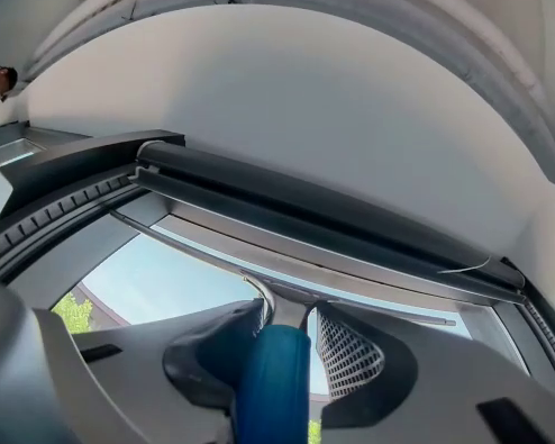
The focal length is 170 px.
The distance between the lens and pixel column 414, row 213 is 226 millimeters.
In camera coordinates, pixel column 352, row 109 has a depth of 185 millimeters.
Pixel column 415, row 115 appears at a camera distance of 166 millimeters.
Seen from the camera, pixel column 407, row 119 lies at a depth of 172 millimeters.
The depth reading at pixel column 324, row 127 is 204 millimeters.
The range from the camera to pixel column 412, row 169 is 200 millimeters.
